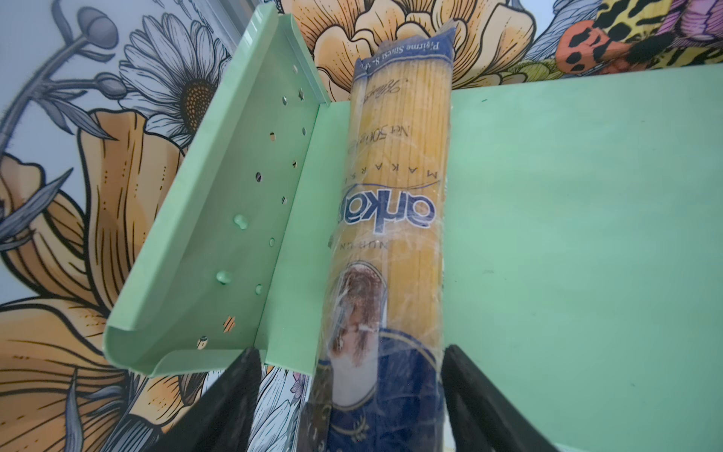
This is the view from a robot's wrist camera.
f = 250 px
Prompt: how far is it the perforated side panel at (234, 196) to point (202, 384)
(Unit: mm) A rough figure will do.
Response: 207

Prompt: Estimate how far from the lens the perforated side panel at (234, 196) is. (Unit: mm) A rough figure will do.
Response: 141

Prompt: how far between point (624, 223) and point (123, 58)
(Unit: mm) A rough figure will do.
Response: 316

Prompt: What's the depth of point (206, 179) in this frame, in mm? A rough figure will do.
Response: 113

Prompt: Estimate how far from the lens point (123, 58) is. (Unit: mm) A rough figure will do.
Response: 173

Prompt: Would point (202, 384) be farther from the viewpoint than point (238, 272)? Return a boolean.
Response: true

